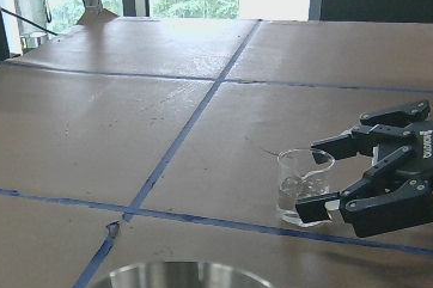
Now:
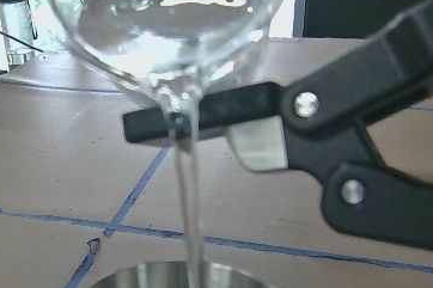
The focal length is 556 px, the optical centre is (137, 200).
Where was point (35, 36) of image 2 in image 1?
[49, 19]
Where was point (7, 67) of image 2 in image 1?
[21, 51]
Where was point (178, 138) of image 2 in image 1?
moved
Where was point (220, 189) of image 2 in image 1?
[241, 173]
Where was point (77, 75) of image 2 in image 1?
[92, 58]
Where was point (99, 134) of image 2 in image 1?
[116, 117]
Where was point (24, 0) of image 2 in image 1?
out of view
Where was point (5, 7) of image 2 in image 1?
out of view
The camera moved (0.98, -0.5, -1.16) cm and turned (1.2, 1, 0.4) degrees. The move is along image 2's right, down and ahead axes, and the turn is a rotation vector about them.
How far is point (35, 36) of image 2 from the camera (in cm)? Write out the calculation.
Same point in image 1: (49, 19)
Lens distortion: small
Without the rotation = (49, 19) rotated by (-1.2, -1, -0.4) degrees = (38, 32)
Shift in y = 32 - 36 = -4 px, too small to triangulate
Depth ≈ 130.5 cm
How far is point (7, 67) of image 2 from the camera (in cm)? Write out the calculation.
Same point in image 1: (21, 51)
Lens distortion: small
Without the rotation = (21, 51) rotated by (-1.2, -1, -0.4) degrees = (10, 64)
Shift in x = 10 - 7 = 3 px, too small to triangulate
Depth ≈ 123.4 cm
